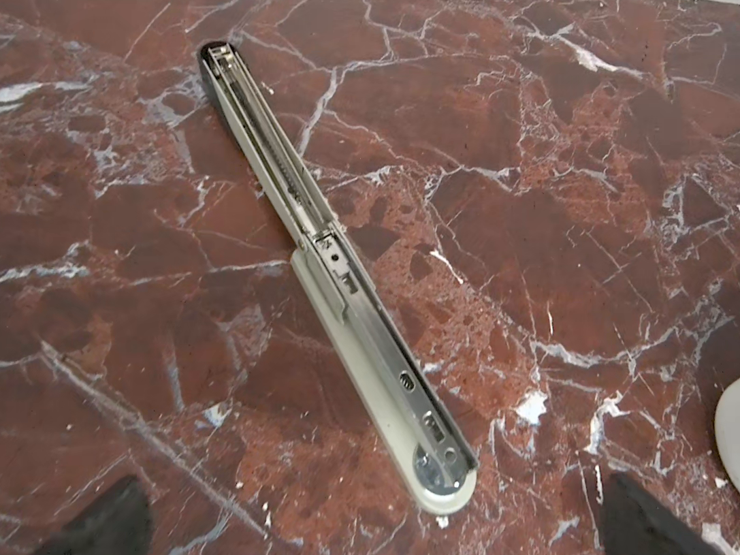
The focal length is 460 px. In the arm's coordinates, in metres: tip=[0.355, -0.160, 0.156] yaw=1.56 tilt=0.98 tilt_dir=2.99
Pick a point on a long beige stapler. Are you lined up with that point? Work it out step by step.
Long beige stapler: at (331, 288)
Going straight down, the gripper lands at: (306, 509)
Gap right in the picture ≈ 0.005 m
Gap up in the picture ≈ 0.096 m
Picture right, in the arm's axes = (cos(yaw), sin(yaw)) = (cos(1.56), sin(1.56)) = (0.011, 1.000)
Picture up, in the arm's axes = (-sin(yaw), cos(yaw)) = (-1.000, 0.011)
Move = gap right × picture right + gap up × picture up = 0.005 × (0.011, 1.000) + 0.096 × (-1.000, 0.011) = (-0.096, 0.006) m
Goal = tip + move = (0.355, -0.160) + (-0.096, 0.006) = (0.259, -0.154) m
Length of the move = √((-0.096)² + 0.006²) = 0.096 m
Lined up (within 0.02 m)? 0.096 ≥ 0.02, so no
